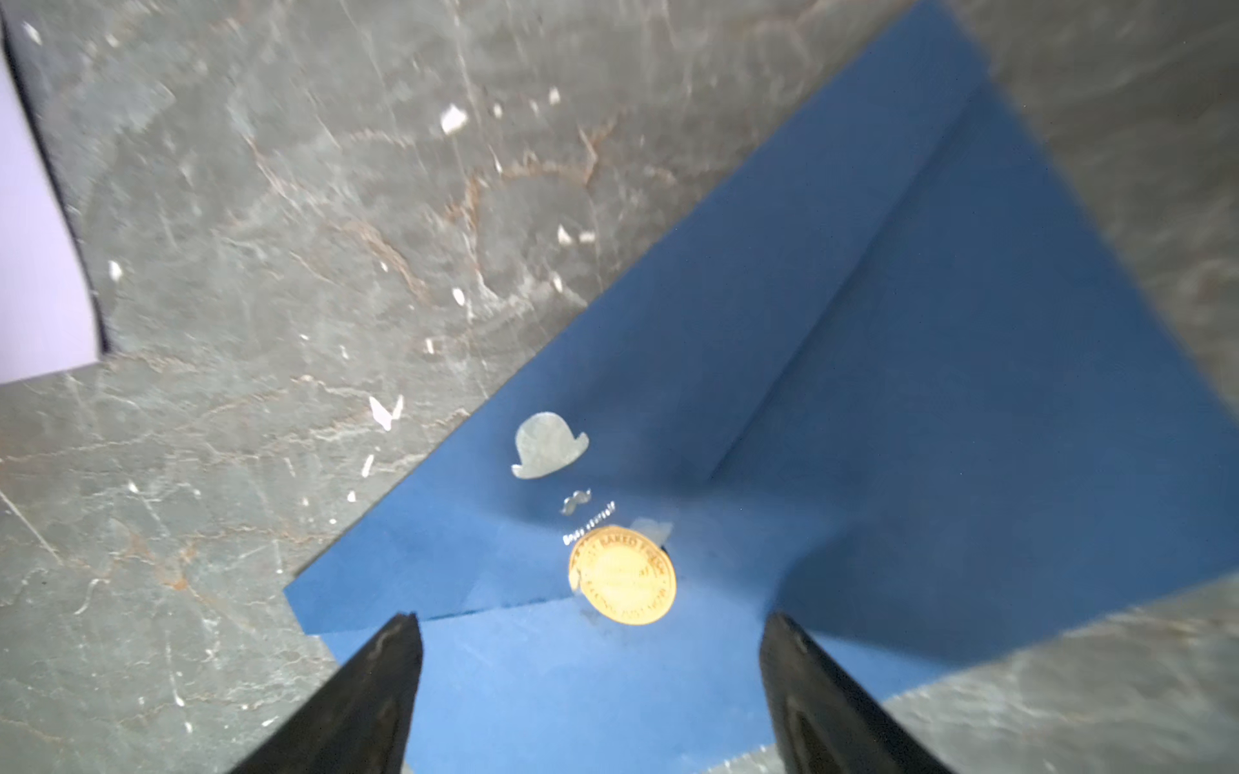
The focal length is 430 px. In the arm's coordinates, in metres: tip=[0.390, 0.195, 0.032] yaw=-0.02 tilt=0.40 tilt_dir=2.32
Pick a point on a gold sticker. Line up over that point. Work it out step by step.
Gold sticker: at (621, 576)
Spot straight below the gripper: (619, 584)
Error right in the image ~ 0.001 m
Error up in the image ~ 0.002 m
Image right, in the arm's axes = (cos(yaw), sin(yaw)) = (cos(-0.02), sin(-0.02)) = (1.000, -0.020)
Image up, in the arm's axes = (-sin(yaw), cos(yaw)) = (0.020, 1.000)
Move = error right * image right + error up * image up = 0.001 * (1.000, -0.020) + 0.002 * (0.020, 1.000) = (0.001, 0.002) m
Goal = tip + move = (0.390, 0.195) + (0.001, 0.002) = (0.391, 0.197) m
Distance to move = sqrt(0.001**2 + 0.002**2) = 0.002 m
Lined up already (within 0.02 m)? 0.002 < 0.02, so yes
